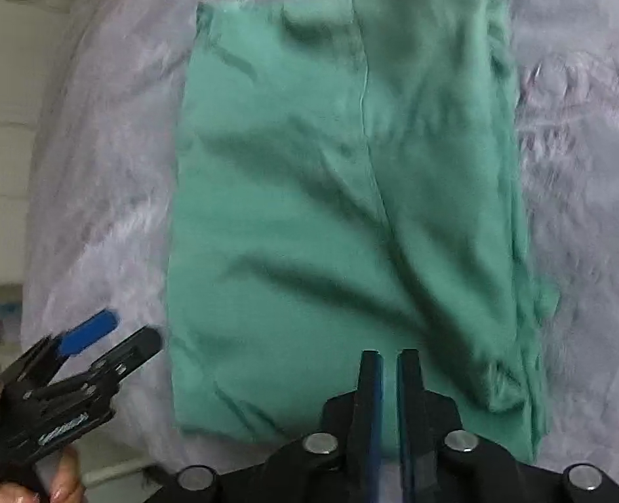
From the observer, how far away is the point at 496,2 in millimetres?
177

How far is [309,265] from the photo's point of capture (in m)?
0.214

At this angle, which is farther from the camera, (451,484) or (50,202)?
(50,202)

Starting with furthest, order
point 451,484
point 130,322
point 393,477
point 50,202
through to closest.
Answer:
point 50,202
point 130,322
point 393,477
point 451,484

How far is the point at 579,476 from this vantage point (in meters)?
0.055

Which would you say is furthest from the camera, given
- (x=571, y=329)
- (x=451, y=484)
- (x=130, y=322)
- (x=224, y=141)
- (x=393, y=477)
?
(x=130, y=322)

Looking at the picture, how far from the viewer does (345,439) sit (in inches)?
3.27

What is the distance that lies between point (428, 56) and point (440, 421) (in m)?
0.162

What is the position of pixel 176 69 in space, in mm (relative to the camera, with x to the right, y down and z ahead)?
(-160, -202, 406)

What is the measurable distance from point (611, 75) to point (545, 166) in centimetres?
6.2

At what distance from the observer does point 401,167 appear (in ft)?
0.590

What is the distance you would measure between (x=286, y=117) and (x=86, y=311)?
1.565ft

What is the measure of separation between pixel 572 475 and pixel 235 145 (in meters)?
0.248

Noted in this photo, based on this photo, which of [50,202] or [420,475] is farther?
[50,202]

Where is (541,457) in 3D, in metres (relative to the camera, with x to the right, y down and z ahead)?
(0.099, 0.094, 0.140)

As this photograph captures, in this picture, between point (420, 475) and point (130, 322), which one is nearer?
point (420, 475)

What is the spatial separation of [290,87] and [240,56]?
0.203 feet

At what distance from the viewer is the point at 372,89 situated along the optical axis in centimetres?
19.6

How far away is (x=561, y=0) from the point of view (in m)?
0.156

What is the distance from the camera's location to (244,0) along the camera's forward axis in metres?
0.335

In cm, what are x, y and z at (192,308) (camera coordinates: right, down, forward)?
(-8.1, 3.8, 26.4)

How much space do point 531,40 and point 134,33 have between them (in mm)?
563

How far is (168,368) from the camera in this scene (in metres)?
0.367
